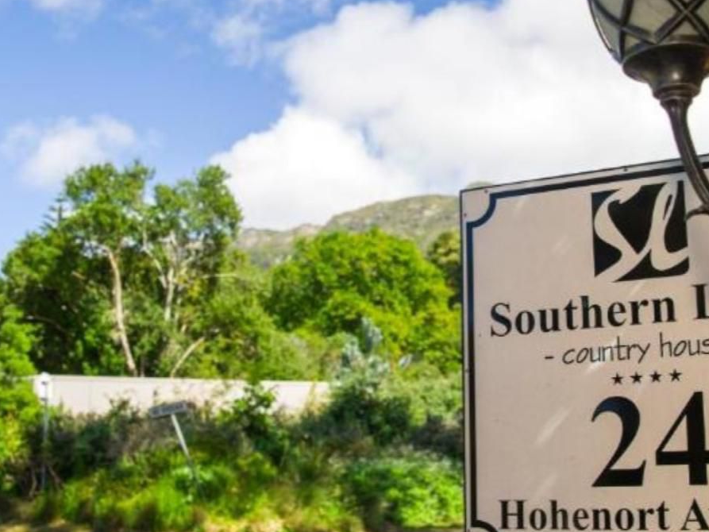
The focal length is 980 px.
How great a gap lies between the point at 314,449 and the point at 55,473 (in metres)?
5.26

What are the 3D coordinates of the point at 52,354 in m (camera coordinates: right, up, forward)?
(-12.97, -3.81, 43.75)

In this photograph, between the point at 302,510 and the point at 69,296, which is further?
the point at 69,296

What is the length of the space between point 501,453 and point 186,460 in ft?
59.8

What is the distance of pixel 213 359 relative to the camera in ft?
136

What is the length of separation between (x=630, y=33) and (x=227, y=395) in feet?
86.7

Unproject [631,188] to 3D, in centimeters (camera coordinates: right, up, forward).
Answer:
(58, 16, 200)

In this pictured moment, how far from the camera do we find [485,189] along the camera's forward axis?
2.18 metres

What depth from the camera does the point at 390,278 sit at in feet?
194

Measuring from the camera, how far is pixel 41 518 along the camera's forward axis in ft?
62.4

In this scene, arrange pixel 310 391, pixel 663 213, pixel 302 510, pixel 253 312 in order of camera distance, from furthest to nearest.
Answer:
pixel 253 312 → pixel 310 391 → pixel 302 510 → pixel 663 213

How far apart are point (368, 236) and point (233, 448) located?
3999 cm

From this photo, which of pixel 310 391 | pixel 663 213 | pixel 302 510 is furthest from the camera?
pixel 310 391

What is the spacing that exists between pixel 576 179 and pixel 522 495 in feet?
2.21

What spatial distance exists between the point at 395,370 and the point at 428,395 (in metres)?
5.84

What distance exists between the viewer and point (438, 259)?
2604 inches

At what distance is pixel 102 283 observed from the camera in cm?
4213

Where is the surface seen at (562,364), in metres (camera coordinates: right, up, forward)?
(0.43, -0.20, 1.99)

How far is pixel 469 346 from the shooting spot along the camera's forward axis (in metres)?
2.10

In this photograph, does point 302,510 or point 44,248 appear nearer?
point 302,510

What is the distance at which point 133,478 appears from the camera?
63.1 feet

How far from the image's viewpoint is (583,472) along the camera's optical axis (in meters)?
1.94

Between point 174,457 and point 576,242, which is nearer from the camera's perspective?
point 576,242
